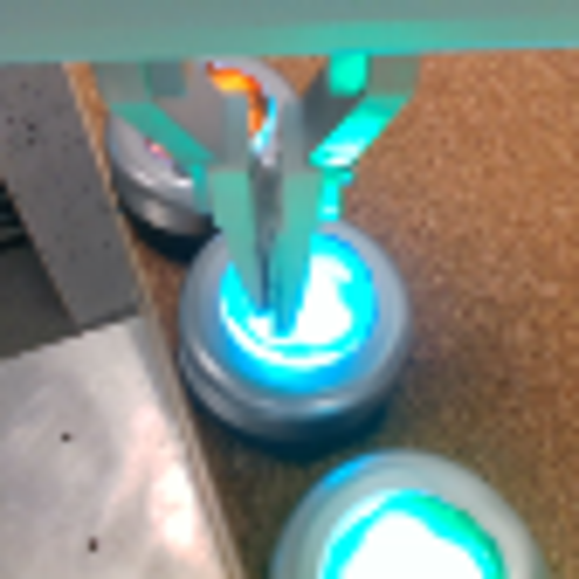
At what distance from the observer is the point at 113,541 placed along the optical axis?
295mm

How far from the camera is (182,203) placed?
0.747ft

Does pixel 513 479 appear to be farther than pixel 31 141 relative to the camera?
No

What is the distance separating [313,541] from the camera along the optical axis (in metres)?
0.174

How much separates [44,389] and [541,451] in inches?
8.57

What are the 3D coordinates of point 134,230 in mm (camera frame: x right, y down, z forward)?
(-57, -21, 256)

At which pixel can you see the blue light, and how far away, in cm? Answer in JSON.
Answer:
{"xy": [306, 341], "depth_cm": 19.3}

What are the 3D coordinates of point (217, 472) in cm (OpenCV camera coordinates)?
(-2.3, 5.4, 21.6)

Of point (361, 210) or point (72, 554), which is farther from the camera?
point (72, 554)

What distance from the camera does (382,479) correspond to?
0.599 feet

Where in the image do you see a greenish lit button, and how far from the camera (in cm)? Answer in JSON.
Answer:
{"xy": [410, 534], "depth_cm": 16.8}

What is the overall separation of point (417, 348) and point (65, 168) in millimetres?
755

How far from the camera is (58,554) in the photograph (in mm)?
295

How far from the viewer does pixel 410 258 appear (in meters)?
0.255

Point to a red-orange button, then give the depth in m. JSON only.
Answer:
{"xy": [258, 113], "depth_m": 0.242}

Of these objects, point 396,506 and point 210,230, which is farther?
point 210,230

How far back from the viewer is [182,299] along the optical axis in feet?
0.683

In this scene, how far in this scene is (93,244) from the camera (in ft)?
3.351

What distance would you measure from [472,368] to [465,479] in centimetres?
5.6

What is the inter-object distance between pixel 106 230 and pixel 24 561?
29.67 inches
